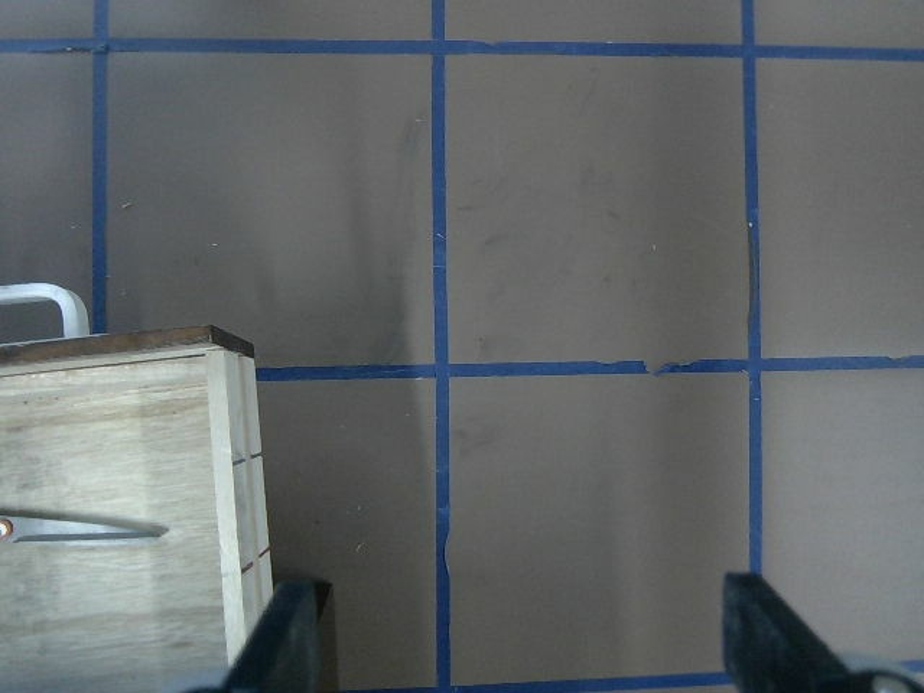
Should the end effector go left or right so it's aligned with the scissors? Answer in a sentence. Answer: Relative to the gripper, the scissors are on the left.
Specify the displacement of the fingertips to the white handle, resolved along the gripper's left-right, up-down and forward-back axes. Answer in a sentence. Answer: In gripper coordinates, the offset from the fingertips to the white handle is 21.4 centimetres left, 5.3 centimetres up and 18.8 centimetres forward.
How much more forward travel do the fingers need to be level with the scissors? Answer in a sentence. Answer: Counting only the direction the gripper points, the scissors are ahead of the jaw tips by 19.0 centimetres.
